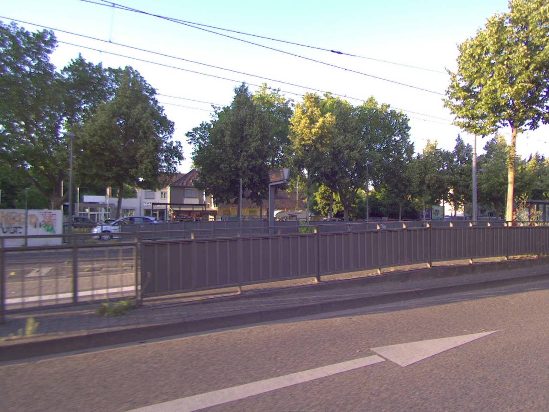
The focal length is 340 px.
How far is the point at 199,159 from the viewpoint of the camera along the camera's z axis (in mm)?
29865

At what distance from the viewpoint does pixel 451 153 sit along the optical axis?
140 ft

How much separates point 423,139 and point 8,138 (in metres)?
32.1

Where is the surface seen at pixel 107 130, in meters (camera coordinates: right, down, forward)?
(-11.46, -4.96, 24.08)

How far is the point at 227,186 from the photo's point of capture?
103ft

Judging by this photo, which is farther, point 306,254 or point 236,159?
point 236,159

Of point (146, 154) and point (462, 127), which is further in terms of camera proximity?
point (146, 154)

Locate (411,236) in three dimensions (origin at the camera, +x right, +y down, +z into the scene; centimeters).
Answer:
(291, 61, 700)

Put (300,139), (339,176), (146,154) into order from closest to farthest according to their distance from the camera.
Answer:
1. (300,139)
2. (146,154)
3. (339,176)

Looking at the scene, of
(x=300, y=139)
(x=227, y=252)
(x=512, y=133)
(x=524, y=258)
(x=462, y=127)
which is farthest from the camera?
(x=300, y=139)

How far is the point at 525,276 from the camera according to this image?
7386 millimetres

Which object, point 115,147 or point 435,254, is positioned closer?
point 435,254

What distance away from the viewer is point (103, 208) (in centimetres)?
5611

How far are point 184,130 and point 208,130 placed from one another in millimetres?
8894

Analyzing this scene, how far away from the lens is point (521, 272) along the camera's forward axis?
7440 millimetres

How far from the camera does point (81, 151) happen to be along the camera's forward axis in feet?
81.1

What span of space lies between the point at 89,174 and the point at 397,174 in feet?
102

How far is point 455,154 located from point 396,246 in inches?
1669

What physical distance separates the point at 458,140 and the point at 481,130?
37.9 m

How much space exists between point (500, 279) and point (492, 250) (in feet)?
4.23

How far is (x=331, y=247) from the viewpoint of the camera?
19.8 feet

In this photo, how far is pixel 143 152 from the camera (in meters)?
24.5

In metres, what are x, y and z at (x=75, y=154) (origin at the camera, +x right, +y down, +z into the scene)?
(-13.88, -3.47, 24.62)
